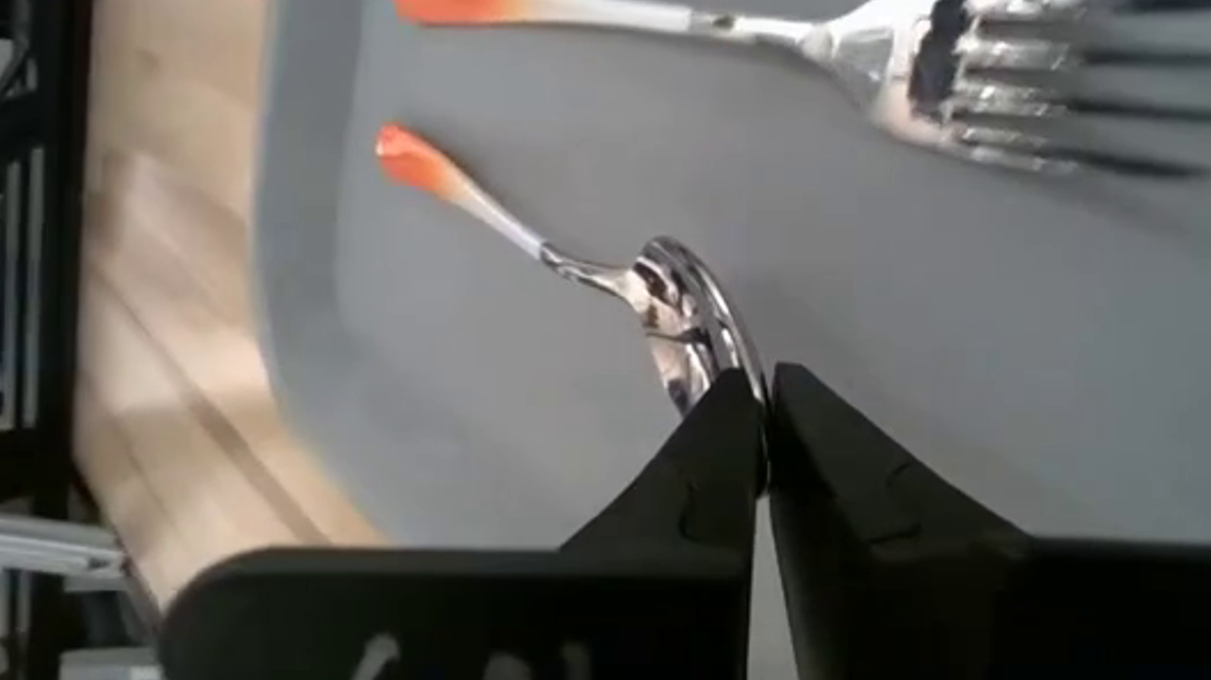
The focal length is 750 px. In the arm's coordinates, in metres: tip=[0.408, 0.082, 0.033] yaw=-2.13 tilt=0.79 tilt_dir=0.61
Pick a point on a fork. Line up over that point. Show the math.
Fork: pixel (940, 70)
Where the gripper would land: (864, 366)
Offset right in the image ~ 0.014 m
Offset up in the image ~ 0.050 m
Image right, in the arm's axes = (cos(yaw), sin(yaw)) = (cos(-2.13), sin(-2.13)) = (-0.531, -0.848)
Image up, in the arm's axes = (-sin(yaw), cos(yaw)) = (0.848, -0.531)
Move = offset right * image right + offset up * image up = 0.014 * (-0.531, -0.848) + 0.050 * (0.848, -0.531) = (0.035, -0.038) m
Target = tip + move = (0.408, 0.082) + (0.035, -0.038) = (0.443, 0.044) m
Distance to move = sqrt(0.035**2 + (-0.038)**2) = 0.052 m
Lined up before moving (within 0.02 m)? 0.052 >= 0.02, so no
